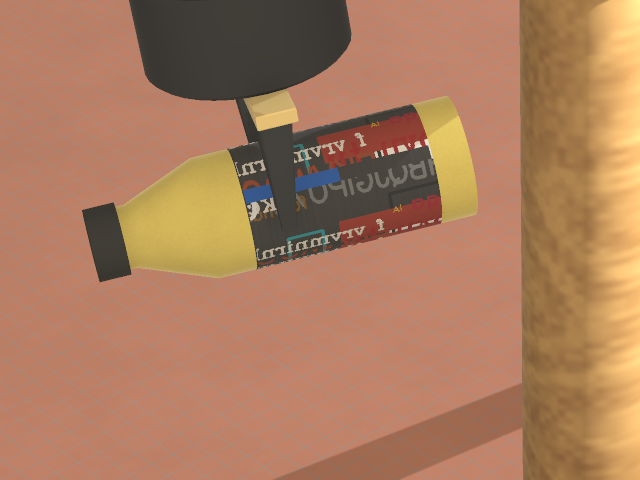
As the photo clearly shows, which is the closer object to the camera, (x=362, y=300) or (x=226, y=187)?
(x=226, y=187)

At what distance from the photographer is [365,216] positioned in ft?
3.446

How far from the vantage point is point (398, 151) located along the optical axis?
104.8 centimetres

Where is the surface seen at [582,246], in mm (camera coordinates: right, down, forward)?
(52, 1, 525)

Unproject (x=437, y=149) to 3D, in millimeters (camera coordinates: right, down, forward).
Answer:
(47, -36, 1049)

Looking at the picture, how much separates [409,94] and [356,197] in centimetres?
40.1

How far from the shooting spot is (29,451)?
1.149 metres

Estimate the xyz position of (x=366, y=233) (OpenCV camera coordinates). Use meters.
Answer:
(0.019, -0.003, 1.058)

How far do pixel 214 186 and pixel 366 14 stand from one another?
509 millimetres

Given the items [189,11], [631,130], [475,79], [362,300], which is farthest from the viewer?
[475,79]

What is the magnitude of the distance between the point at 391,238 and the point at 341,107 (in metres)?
0.149

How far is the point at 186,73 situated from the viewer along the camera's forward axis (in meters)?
1.000

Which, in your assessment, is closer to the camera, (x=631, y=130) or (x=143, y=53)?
(x=631, y=130)

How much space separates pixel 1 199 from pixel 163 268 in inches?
12.45

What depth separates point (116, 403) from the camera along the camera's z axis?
1.180 meters

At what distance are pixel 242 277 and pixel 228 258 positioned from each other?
22.6cm

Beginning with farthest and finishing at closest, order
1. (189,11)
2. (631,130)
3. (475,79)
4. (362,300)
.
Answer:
(475,79)
(362,300)
(189,11)
(631,130)

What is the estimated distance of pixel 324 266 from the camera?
1279mm

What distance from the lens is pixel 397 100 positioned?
1435mm

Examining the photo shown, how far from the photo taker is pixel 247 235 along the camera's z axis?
1.043m

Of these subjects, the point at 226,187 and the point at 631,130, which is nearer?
the point at 631,130

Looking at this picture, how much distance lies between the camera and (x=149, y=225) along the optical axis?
104.6 cm

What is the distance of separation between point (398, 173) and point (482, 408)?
159mm
